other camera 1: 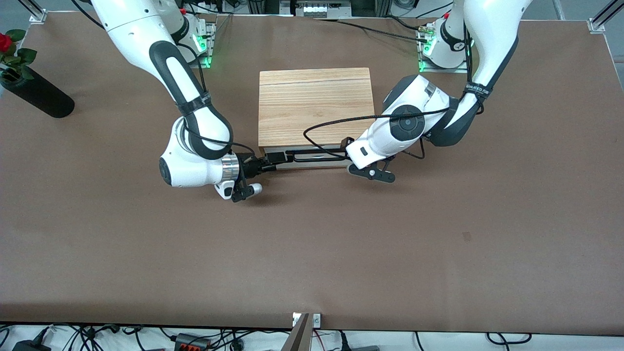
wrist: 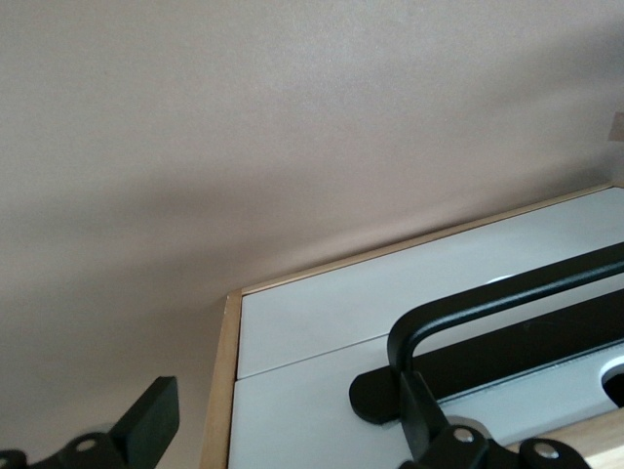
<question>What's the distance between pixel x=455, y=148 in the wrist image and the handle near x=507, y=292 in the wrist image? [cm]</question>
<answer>17.4</answer>
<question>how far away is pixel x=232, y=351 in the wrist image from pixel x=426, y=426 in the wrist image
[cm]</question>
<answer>14.3</answer>
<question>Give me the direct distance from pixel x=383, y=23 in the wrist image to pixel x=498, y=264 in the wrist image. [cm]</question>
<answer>18.1</answer>
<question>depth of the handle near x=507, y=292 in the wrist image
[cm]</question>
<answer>14.7</answer>
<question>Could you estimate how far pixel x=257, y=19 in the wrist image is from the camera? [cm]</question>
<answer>24.2</answer>
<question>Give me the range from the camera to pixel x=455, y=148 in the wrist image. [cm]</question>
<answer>29.2</answer>
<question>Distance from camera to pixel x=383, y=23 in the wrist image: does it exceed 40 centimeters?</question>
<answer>Nope.</answer>
